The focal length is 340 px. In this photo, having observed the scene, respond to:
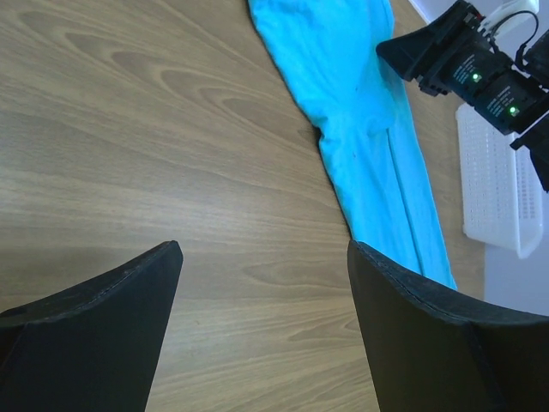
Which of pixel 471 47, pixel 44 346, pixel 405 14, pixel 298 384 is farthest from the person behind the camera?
pixel 405 14

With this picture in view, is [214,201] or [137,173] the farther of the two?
[214,201]

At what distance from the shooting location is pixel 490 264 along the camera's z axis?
0.832m

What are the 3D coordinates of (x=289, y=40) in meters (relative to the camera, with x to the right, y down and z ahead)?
(0.013, -0.170, 0.335)

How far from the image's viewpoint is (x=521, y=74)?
0.365 meters

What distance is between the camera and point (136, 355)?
0.334 feet

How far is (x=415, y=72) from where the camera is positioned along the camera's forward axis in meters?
0.423

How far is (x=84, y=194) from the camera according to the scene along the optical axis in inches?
8.42

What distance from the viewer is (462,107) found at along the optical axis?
0.678m

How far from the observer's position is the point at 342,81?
0.397m

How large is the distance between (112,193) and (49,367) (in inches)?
7.12

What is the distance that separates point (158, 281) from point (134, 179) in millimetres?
138

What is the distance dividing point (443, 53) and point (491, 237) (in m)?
0.417

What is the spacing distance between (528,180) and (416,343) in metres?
0.907

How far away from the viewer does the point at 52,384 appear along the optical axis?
66 mm

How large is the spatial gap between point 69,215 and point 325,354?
11.70 inches

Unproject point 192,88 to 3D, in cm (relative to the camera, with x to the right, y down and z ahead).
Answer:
(-6.8, -9.8, 27.0)

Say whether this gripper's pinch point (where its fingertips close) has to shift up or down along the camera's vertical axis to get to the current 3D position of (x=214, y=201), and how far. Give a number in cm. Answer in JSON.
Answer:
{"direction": "up", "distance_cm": 2.4}

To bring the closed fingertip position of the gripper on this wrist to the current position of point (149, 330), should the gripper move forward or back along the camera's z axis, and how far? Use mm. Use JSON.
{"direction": "back", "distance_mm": 38}

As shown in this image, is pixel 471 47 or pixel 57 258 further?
pixel 471 47

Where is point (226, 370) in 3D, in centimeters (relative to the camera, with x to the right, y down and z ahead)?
(-4.3, 13.6, 28.5)

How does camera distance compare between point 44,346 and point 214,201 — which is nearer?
point 44,346

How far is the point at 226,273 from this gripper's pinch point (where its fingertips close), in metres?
0.148

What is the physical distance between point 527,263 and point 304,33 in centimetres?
77.6

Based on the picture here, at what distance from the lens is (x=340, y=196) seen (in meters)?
0.399

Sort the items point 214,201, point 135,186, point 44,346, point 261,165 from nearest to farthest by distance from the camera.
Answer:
1. point 44,346
2. point 135,186
3. point 214,201
4. point 261,165

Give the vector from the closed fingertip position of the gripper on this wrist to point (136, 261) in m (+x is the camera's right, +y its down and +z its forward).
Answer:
(-0.042, 0.001, -0.035)
